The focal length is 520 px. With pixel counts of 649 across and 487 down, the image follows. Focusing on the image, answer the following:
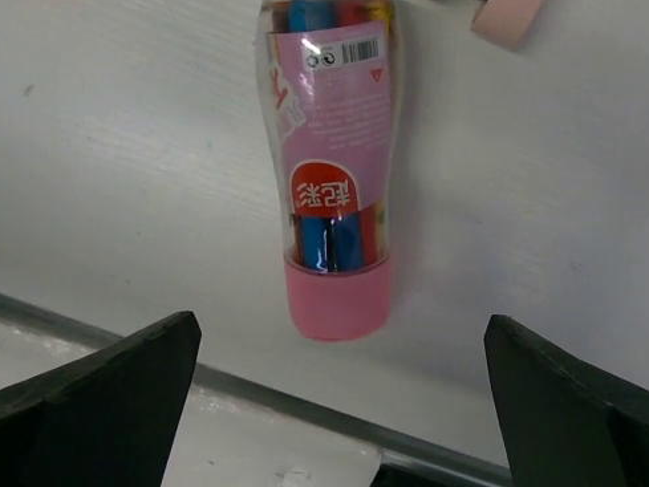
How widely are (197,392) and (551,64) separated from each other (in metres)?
0.224

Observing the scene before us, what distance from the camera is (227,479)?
11.58 inches

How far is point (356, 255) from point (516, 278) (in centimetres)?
8.1

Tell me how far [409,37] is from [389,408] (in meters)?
0.173

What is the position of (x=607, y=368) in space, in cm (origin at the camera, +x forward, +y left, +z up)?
(23.0, -13.1, -5.8)

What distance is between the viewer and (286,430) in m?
0.271

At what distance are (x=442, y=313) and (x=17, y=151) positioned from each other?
0.661ft

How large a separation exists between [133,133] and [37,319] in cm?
11.9

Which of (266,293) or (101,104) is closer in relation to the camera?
(101,104)

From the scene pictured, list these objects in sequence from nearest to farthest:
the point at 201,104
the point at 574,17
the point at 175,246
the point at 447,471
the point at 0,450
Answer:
1. the point at 0,450
2. the point at 574,17
3. the point at 201,104
4. the point at 175,246
5. the point at 447,471

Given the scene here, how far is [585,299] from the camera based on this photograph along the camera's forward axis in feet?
0.718

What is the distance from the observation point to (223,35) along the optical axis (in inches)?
7.95

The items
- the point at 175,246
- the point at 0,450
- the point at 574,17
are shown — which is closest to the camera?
the point at 0,450

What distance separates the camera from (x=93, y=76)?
0.217 meters

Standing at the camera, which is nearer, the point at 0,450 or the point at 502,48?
the point at 0,450

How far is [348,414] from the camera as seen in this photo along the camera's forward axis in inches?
10.51

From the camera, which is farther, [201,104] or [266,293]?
[266,293]

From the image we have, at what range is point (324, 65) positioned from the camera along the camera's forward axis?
15.3 cm

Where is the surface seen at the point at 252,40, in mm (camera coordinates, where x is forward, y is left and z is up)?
(201, 27, 77)

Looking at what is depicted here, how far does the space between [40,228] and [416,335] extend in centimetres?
18.3

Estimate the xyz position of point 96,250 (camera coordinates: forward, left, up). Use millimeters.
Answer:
(251, 107, -3)

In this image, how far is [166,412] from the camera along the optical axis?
0.128 meters

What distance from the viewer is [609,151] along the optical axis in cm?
19.3
